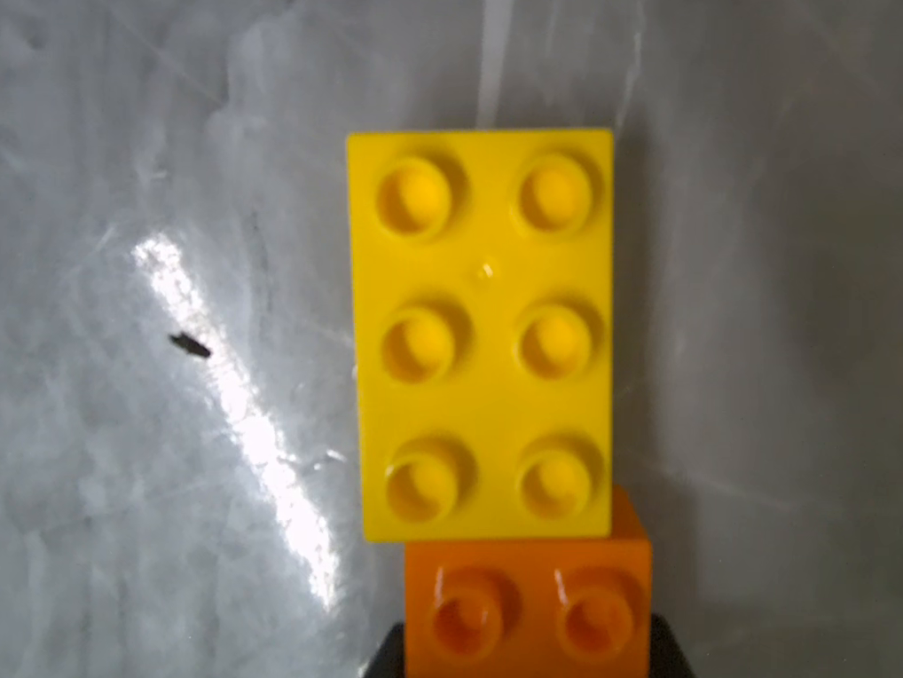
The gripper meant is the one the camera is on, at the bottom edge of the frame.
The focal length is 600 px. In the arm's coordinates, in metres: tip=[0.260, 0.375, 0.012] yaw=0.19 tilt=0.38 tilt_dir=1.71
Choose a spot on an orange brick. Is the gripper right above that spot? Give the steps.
Orange brick: at (530, 674)
Where the gripper would land: (505, 660)
Gap right in the picture ≈ 0.003 m
Gap up in the picture ≈ 0.010 m, after correcting for the viewing angle (in raw pixels, the point is below the landing spot)
Picture right, in the arm's axes = (cos(yaw), sin(yaw)) = (cos(0.19), sin(0.19)) = (0.982, 0.189)
Picture up, in the arm's axes = (-sin(yaw), cos(yaw)) = (-0.189, 0.982)
Move = gap right × picture right + gap up × picture up = 0.003 × (0.982, 0.189) + 0.010 × (-0.189, 0.982) = (0.001, 0.010) m
New position = tip + move = (0.260, 0.375) + (0.001, 0.010) = (0.261, 0.385) m
Length of the move = √(0.001² + 0.010²) = 0.010 m
Lined up (within 0.02 m)? 0.010 < 0.02, so yes
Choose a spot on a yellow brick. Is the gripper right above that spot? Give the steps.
Yellow brick: at (483, 332)
Where the gripper would land: (505, 660)
Gap right in the picture ≈ -0.004 m
Gap up in the picture ≈ 0.051 m
Picture right, in the arm's axes = (cos(yaw), sin(yaw)) = (cos(0.19), sin(0.19)) = (0.982, 0.189)
Picture up, in the arm's axes = (-sin(yaw), cos(yaw)) = (-0.189, 0.982)
Move = gap right × picture right + gap up × picture up = -0.004 × (0.982, 0.189) + 0.051 × (-0.189, 0.982) = (-0.014, 0.049) m
New position = tip + move = (0.260, 0.375) + (-0.014, 0.049) = (0.246, 0.424) m
Length of the move = √((-0.014)² + 0.049²) = 0.051 m
Lined up (within 0.02 m)? 0.051 ≥ 0.02, so no
